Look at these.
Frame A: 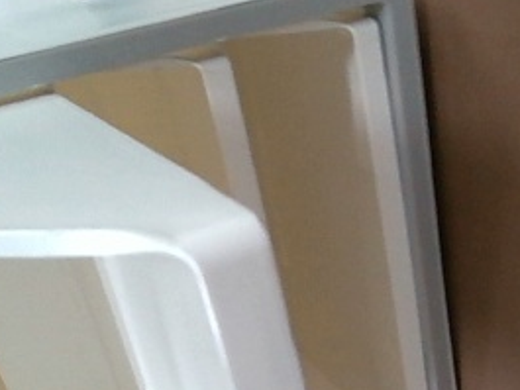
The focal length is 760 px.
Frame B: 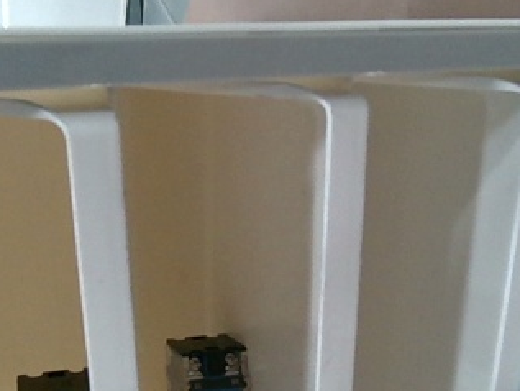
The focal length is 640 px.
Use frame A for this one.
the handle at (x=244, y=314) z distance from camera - 12 centimetres.
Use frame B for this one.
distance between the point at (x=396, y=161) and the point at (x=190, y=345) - 12 centimetres.
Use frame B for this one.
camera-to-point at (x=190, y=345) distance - 29 centimetres.
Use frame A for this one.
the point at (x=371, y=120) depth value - 34 centimetres.
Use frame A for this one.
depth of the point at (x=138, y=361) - 33 centimetres.
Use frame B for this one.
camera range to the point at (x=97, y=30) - 13 centimetres.
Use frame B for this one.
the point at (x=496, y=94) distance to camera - 21 centimetres.
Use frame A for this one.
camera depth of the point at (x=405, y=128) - 34 centimetres.
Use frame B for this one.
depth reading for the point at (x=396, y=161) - 26 centimetres.
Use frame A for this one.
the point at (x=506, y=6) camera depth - 28 centimetres.
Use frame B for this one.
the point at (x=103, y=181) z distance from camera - 14 centimetres.
